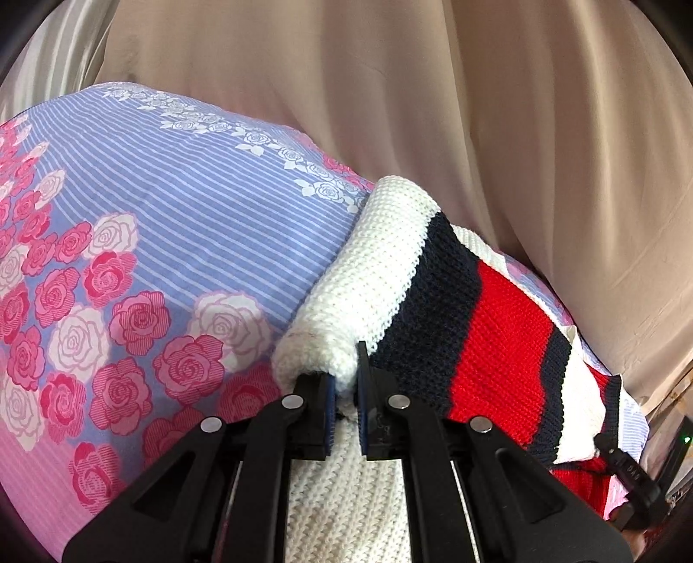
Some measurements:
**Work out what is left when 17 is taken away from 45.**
28

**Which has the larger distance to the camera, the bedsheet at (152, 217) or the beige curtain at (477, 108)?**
beige curtain

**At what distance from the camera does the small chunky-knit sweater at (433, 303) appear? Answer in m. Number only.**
0.15

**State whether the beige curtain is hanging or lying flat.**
hanging

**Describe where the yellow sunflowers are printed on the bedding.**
The flowers printed on the bedding are pink and white roses, not yellow sunflowers.

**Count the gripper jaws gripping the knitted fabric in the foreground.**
two

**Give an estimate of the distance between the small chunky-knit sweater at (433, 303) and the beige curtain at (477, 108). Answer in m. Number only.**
0.22

